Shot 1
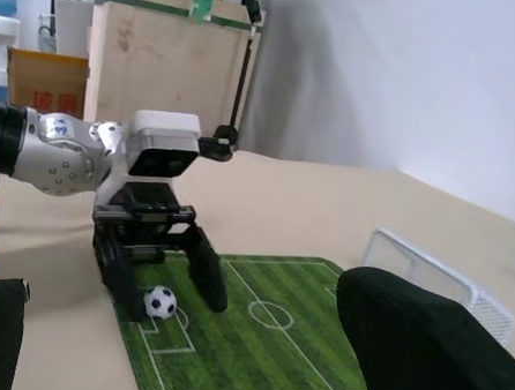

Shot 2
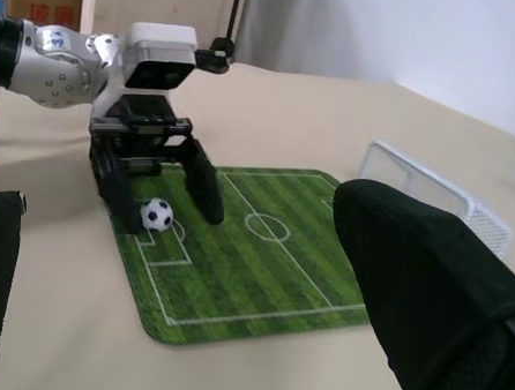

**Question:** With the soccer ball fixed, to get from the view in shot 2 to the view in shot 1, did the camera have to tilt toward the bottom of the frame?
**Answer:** no

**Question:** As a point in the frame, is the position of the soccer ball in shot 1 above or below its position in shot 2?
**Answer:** below

